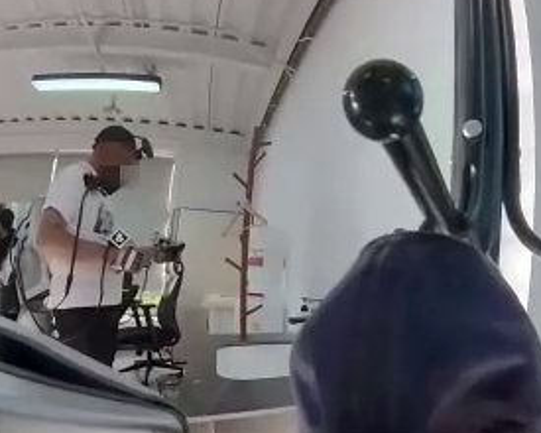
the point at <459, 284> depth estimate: 8.0 cm.
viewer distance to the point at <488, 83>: 16.2 cm.
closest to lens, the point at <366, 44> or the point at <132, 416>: The point at <132, 416>.
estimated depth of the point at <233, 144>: 390.6 cm.
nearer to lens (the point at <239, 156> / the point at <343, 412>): The point at <343, 412>.
